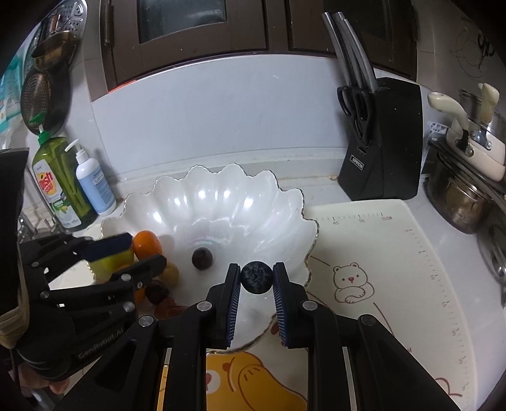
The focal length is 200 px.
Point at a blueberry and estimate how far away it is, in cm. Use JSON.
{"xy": [256, 278], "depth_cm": 11.2}
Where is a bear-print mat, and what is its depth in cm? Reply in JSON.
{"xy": [351, 281], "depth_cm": 21.3}
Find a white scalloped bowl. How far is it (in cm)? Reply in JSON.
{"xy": [221, 202], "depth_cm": 30.1}
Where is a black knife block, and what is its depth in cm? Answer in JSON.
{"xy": [383, 151], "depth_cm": 24.3}
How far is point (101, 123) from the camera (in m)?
0.28
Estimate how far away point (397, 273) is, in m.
0.21
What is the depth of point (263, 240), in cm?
25.6
